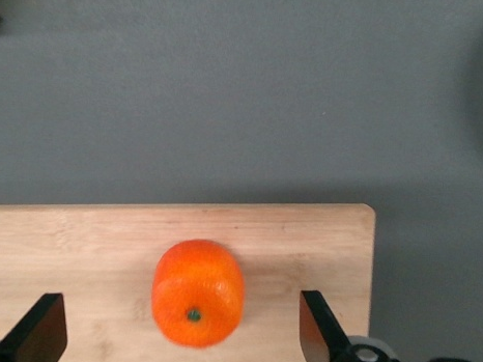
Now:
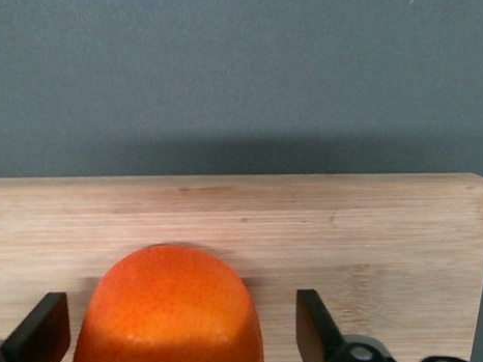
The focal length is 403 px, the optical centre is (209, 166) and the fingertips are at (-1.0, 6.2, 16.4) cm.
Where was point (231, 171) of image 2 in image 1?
[229, 201]
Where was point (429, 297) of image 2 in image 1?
[341, 273]
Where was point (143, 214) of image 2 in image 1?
[183, 223]
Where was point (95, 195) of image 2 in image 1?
[158, 213]
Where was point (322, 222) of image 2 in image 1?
[278, 229]
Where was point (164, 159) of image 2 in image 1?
[194, 194]
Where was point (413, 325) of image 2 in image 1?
[333, 290]
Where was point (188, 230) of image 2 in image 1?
[206, 233]
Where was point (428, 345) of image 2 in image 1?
[343, 302]
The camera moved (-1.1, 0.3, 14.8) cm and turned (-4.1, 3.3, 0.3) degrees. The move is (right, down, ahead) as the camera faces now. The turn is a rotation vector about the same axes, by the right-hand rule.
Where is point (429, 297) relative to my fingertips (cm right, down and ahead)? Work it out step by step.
In image 1: (341, 273)
Lens distortion: small
Without the rotation = (341, 273) rotated by (4.1, -3.3, -0.3) degrees = (314, 241)
Disparity in x = 314 - 429 = -115 px
Pixels from centre = 314 - 209 = 105 px
Depth = (focal length * move right - pixels from centre * move ahead) / disparity = (403 * (-1.1) - 105 * 14.8) / (-115) = (-443.3 - 1554) / (-115) = -1997.3 / (-115) = 17.4 cm
Right of the camera: about 9.7 cm
Down from the camera: about 5.7 cm
From the fingertips = (right, down, depth) - fingertips = (9.7, 5.7, 17.4) - (-1.0, 6.2, 16.4) = (10.7, -0.5, 1.0) cm
Between the fingers? no
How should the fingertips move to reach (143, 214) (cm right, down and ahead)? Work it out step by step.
In image 1: (183, 223)
Lens distortion: small, but the point shifts too little to triangulate reliably
Estimated depth: about 16.1 cm
Right of the camera = (x - centre x) * depth / focal length = (143 - 209) * 16.1 / 403 = -2.6 cm
Down from the camera = (y - centre y) * depth / focal length = (214 - 166) * 16.1 / 403 = 1.9 cm
From the fingertips = (right, down, depth) - fingertips = (-2.6, 1.9, 16.1) - (-1.0, 6.2, 16.4) = (-1.6, -4.3, -0.3) cm
Between the fingers? no
